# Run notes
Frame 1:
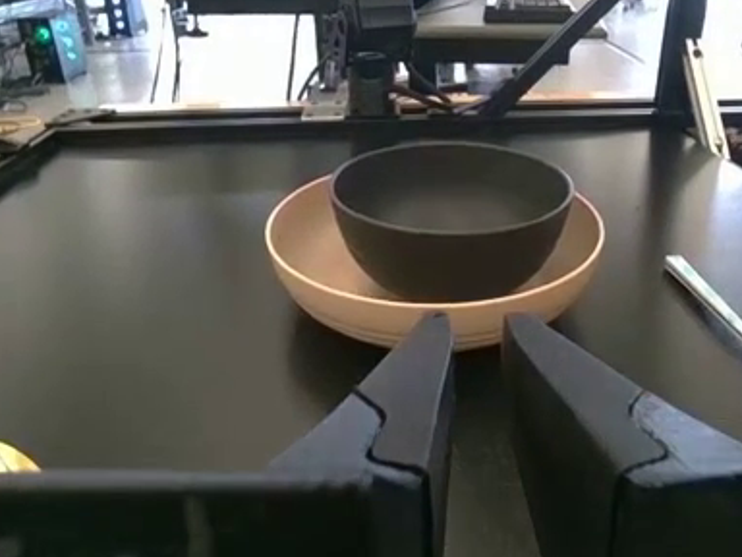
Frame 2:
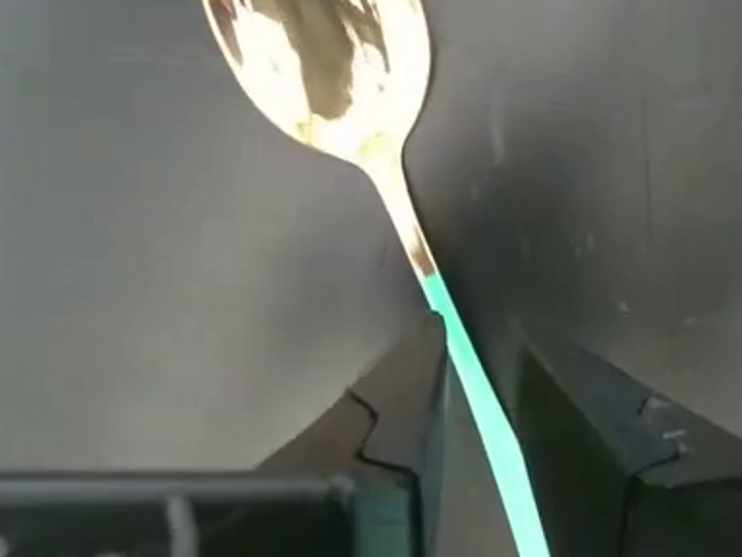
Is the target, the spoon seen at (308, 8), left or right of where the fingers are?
Left.
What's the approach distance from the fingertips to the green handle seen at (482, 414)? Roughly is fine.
1 inch.
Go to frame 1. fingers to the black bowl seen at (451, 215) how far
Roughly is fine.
14 inches.
